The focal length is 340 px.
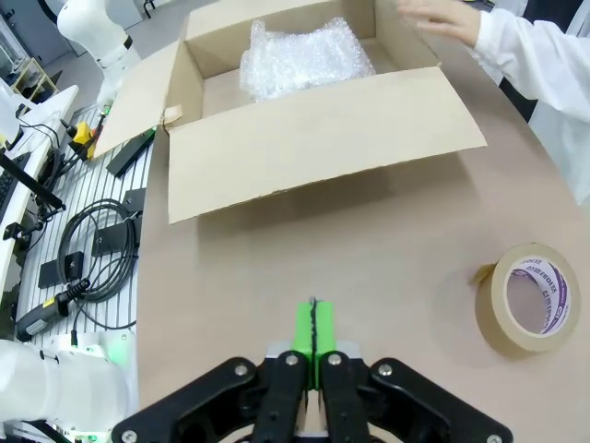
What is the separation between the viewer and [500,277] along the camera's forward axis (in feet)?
0.835

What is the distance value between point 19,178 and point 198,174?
0.464 meters

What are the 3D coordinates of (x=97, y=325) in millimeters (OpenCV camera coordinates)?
(-363, 180, 559)

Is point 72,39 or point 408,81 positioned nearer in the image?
point 408,81

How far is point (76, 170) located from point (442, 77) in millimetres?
891

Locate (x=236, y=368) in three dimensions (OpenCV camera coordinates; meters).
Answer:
(-0.015, 0.042, 0.097)

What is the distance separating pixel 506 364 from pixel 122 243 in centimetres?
67.8

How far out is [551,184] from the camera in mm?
316

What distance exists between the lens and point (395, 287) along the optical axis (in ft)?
1.096

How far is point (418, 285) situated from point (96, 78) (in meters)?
2.814

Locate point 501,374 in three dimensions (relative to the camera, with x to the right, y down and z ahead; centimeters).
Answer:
(21.2, 14.0, 25.9)

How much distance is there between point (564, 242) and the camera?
0.286m

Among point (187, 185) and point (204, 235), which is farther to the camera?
point (204, 235)

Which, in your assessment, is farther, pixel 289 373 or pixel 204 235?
pixel 204 235

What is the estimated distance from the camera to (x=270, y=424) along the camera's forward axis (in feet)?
0.246

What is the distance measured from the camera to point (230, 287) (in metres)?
0.391

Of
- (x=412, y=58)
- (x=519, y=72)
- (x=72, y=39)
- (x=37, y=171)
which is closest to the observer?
(x=519, y=72)

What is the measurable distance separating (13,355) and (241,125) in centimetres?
41.9

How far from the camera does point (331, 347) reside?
0.368 feet

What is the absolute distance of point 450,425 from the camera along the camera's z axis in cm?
6.9

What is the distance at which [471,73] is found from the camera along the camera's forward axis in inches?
16.58

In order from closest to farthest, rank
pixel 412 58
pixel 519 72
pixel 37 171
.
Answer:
pixel 519 72
pixel 412 58
pixel 37 171

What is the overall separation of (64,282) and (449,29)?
0.797 m
